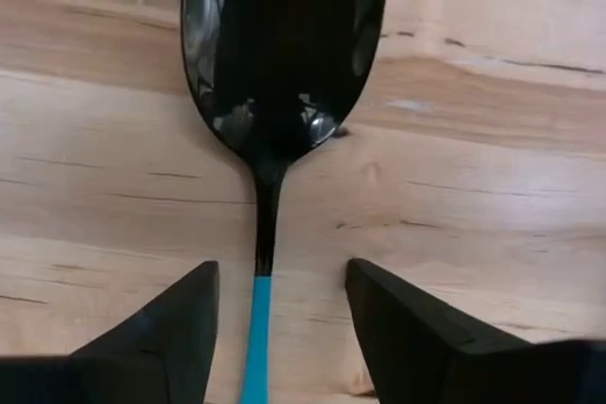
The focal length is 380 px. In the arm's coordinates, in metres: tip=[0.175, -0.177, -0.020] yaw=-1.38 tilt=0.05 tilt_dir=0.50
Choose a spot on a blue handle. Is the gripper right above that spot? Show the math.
Blue handle: pixel (258, 337)
Where the gripper would land: (284, 271)
Error right in the image ≈ -0.007 m
Error up in the image ≈ -0.021 m
Image right, in the arm's axes = (cos(yaw), sin(yaw)) = (cos(-1.38), sin(-1.38)) = (0.190, -0.982)
Image up, in the arm's axes = (-sin(yaw), cos(yaw)) = (0.982, 0.190)
Move = error right · image right + error up · image up = -0.007 · (0.190, -0.982) + (-0.021) · (0.982, 0.190) = (-0.022, 0.003) m
Goal = tip + move = (0.175, -0.177) + (-0.022, 0.003) = (0.153, -0.174) m
Length of the move = √((-0.022)² + 0.003²) = 0.022 m
Lined up (within 0.02 m)? 0.022 ≥ 0.02, so no
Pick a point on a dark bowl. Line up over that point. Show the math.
Dark bowl: pixel (282, 70)
Where the gripper would land: (284, 271)
Error right in the image ≈ -0.003 m
Error up in the image ≈ 0.055 m
Image right, in the arm's axes = (cos(yaw), sin(yaw)) = (cos(-1.38), sin(-1.38)) = (0.190, -0.982)
Image up, in the arm's axes = (-sin(yaw), cos(yaw)) = (0.982, 0.190)
Move = error right · image right + error up · image up = -0.003 · (0.190, -0.982) + 0.055 · (0.982, 0.190) = (0.053, 0.013) m
Goal = tip + move = (0.175, -0.177) + (0.053, 0.013) = (0.228, -0.164) m
Length of the move = √(0.053² + 0.013²) = 0.055 m
Already lined up (within 0.02 m)? 0.055 ≥ 0.02, so no
